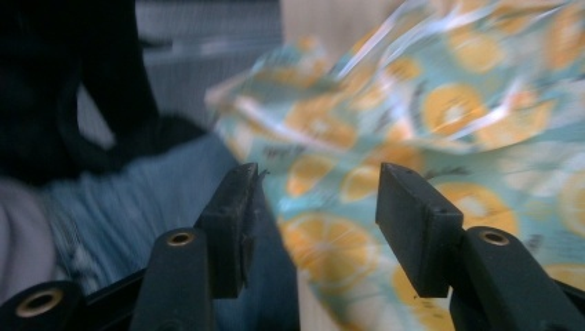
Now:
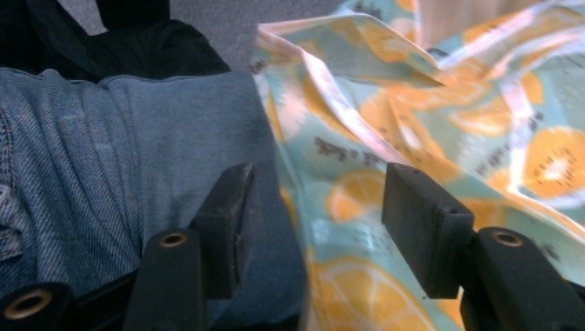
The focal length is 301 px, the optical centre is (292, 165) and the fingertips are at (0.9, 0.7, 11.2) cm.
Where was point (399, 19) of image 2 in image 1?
[306, 55]
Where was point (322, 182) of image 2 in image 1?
[280, 176]
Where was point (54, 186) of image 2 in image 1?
[109, 246]
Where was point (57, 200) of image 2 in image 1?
[113, 255]
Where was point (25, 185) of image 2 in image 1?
[91, 245]
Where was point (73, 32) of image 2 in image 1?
[95, 148]
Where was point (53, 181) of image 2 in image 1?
[107, 242]
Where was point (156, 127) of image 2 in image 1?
[167, 187]
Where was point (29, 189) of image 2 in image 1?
[94, 247]
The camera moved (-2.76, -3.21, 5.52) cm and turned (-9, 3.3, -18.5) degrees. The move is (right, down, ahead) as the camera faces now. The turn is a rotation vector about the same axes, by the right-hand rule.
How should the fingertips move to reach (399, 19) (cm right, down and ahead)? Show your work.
Match in image 1: (306, 55)
Lens distortion: small
Without the rotation = (306, 55) rotated by (9, -3.3, 18.5) degrees = (334, 7)
Disparity in x = 334 - 399 = -65 px
Pixels from centre = 334 - 292 = 42 px
Depth = (focal length * move right - pixels from centre * move ahead) / disparity = (301 * (-2.76) - 42 * 5.52) / (-65) = (-830.76 - 231.84) / (-65) = -1062.6 / (-65) = 16.3 cm
Right of the camera = (x - centre x) * depth / focal length = (399 - 292) * 16.3 / 301 = 5.8 cm
Down from the camera = (y - centre y) * depth / focal length = (19 - 165) * 16.3 / 301 = -7.9 cm
From the fingertips = (right, down, depth) - fingertips = (5.8, -7.9, 16.3) - (0.9, 0.7, 11.2) = (4.9, -8.6, 5.1) cm
Between the fingers? no
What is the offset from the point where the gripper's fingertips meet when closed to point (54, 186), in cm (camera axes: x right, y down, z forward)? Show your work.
Match in image 1: (109, 246)
Lens distortion: small
Without the rotation = (109, 246) rotated by (9, -3.3, 18.5) degrees = (78, 134)
Disparity in y = 134 - 186 = -52 px
Pixels from centre = 134 - 165 = -31 px
Depth = (focal length * move down - pixels from centre * move ahead) / disparity = (301 * (-3.21) - (-31) * 5.52) / (-52) = (-966.21 - (-171.12)) / (-52) = -795.09 / (-52) = 15.3 cm
Right of the camera = (x - centre x) * depth / focal length = (54 - 292) * 15.3 / 301 = -12.1 cm
Down from the camera = (y - centre y) * depth / focal length = (186 - 165) * 15.3 / 301 = 1.1 cm
From the fingertips = (right, down, depth) - fingertips = (-12.1, 1.1, 15.3) - (0.9, 0.7, 11.2) = (-13.0, 0.4, 4.1) cm
Between the fingers? no
